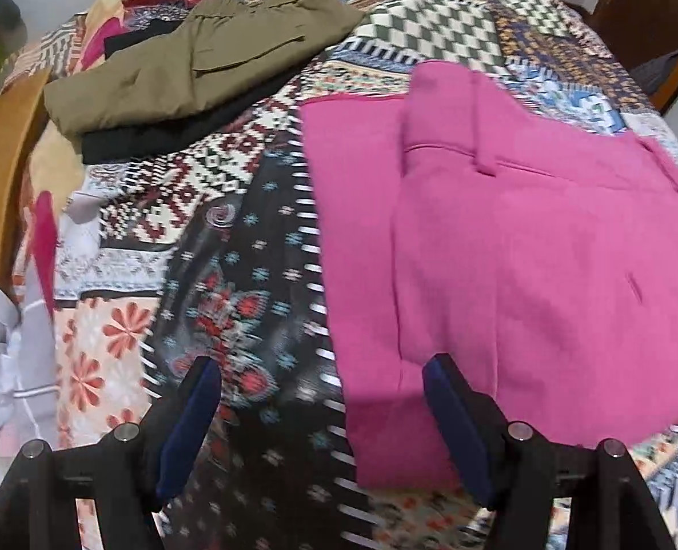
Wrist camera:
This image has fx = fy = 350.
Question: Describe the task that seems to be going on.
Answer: A gripper seems to be folding or sorting clothes on a bed.

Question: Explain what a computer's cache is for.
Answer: A cache keeps frequently used data close at hand so it can be accessed faster.

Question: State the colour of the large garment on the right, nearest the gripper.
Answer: Bright pink

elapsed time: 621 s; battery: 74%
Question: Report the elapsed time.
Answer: The elapsed time is 621 s.

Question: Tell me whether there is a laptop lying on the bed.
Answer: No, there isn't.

Question: Verify: the black garment at pixel column 163, row 137 has smaller depth from the camera than the surface at column 518, row 531. Reply YES or NO.
Answer: NO

